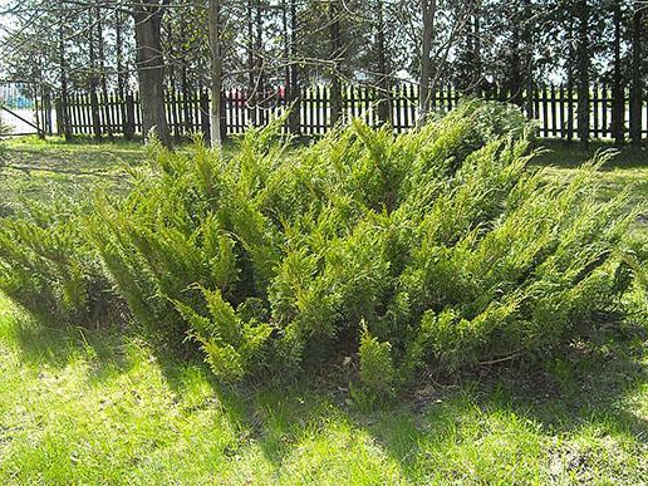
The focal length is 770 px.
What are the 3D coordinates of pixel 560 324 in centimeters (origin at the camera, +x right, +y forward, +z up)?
(108, 348, -37)

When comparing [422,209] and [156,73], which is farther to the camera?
[156,73]

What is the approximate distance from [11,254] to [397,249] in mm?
2545

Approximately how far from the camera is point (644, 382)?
3.57 metres

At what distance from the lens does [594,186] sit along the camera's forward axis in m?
4.43

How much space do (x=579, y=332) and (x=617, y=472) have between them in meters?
1.04

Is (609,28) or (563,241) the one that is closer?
(563,241)

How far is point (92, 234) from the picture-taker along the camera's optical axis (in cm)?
419

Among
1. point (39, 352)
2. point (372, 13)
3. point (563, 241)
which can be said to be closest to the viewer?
point (563, 241)

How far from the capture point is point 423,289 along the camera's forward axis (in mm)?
3611

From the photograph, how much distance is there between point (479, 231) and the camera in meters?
4.05

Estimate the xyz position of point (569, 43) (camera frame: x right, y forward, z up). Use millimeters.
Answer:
(4736, 14758, 3852)

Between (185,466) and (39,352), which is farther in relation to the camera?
(39,352)

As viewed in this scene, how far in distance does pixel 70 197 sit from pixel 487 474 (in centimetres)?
384

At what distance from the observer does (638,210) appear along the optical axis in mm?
4160

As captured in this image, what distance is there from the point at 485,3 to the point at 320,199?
11592 mm

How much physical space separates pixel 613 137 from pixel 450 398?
512 inches

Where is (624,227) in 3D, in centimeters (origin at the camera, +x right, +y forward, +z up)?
(163, 414, 8)

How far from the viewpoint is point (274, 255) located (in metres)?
3.84

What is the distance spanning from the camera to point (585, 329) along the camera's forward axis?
12.8ft

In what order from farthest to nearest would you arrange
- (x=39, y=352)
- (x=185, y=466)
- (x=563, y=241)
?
(x=39, y=352) → (x=563, y=241) → (x=185, y=466)

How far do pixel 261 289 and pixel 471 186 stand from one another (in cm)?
124

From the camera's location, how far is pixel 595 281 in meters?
3.54
